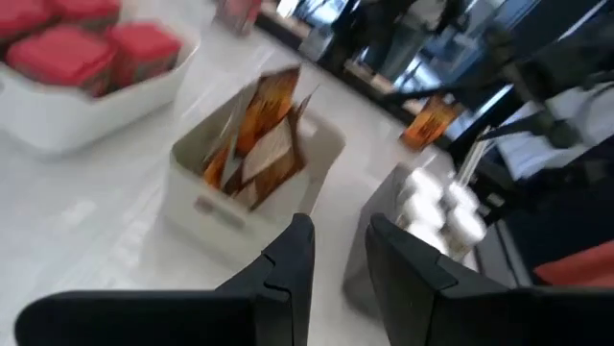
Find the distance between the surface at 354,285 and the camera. The surface at 354,285 sits about 327 millimetres away.
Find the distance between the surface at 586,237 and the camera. The surface at 586,237 sits about 2120 millimetres away.
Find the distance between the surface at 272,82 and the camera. The surface at 272,82 sits about 333 millimetres away.
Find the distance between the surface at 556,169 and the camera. The surface at 556,169 sits about 758 millimetres away.
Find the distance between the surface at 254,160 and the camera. The surface at 254,160 sits about 312 millimetres away.
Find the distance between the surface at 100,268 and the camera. The surface at 100,268 sits about 244 millimetres away.
